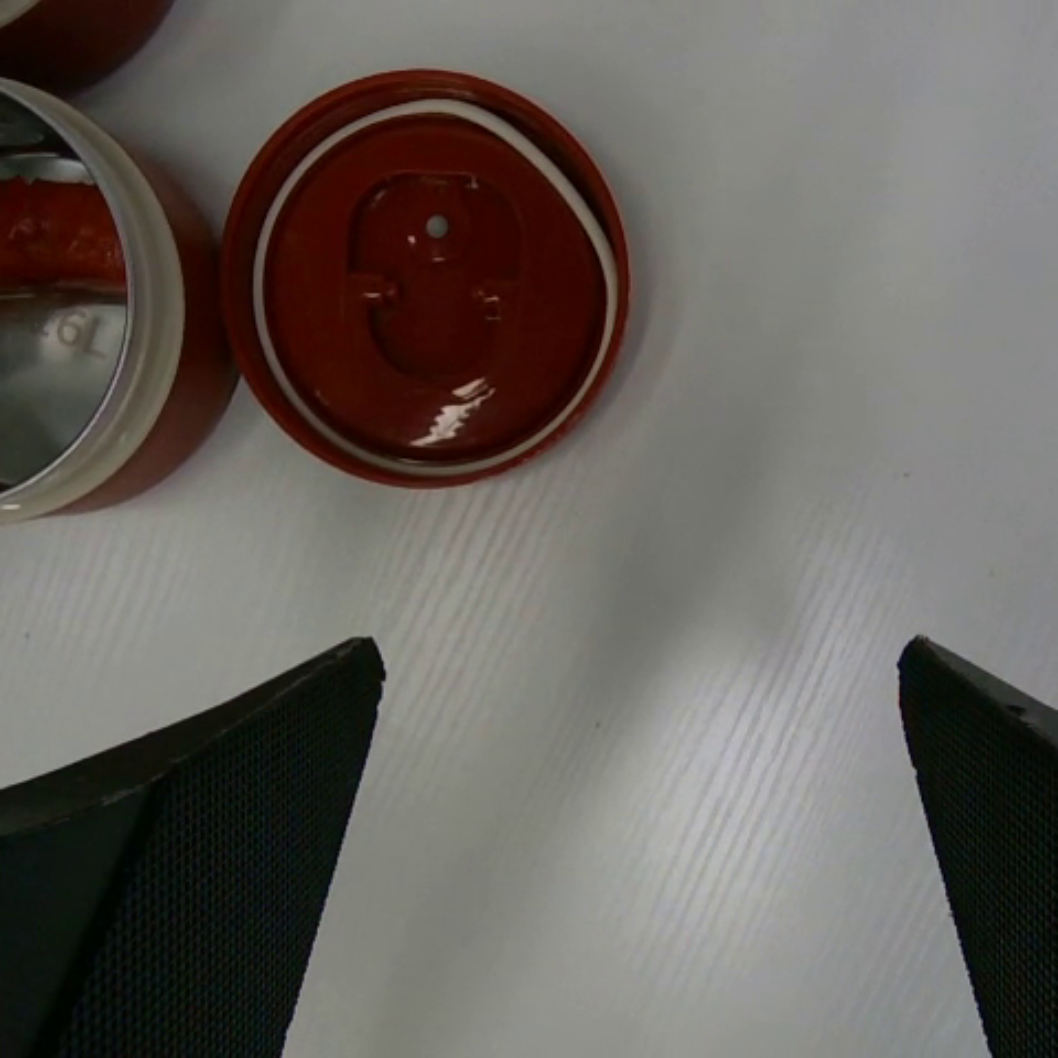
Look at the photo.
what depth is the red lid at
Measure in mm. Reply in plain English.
251 millimetres, roughly.
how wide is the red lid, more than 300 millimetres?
no
